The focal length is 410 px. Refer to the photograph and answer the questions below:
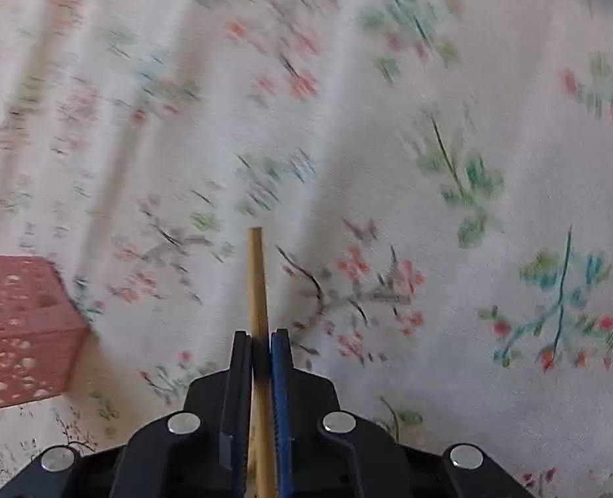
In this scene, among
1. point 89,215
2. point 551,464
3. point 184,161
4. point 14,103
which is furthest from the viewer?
point 14,103

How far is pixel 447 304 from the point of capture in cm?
12.6

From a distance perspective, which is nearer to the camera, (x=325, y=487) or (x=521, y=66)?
(x=325, y=487)

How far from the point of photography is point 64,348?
194 mm

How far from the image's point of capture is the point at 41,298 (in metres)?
0.197

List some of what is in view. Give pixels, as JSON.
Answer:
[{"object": "wooden chopstick", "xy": [259, 284]}]

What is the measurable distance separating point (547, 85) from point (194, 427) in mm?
137

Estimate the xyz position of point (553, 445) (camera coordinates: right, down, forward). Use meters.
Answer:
(0.085, 0.065, 0.106)

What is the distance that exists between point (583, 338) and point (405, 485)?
0.086m

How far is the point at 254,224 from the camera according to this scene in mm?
155

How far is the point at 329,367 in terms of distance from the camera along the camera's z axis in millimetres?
144

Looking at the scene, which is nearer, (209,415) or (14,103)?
(209,415)

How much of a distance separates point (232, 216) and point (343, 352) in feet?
0.223

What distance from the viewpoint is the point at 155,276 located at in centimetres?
17.9

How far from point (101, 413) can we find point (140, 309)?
8.1 cm

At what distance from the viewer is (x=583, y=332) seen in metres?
0.104

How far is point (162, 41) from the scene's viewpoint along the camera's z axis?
0.175 meters

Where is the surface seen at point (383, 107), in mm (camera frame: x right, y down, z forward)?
(27, -48, 132)
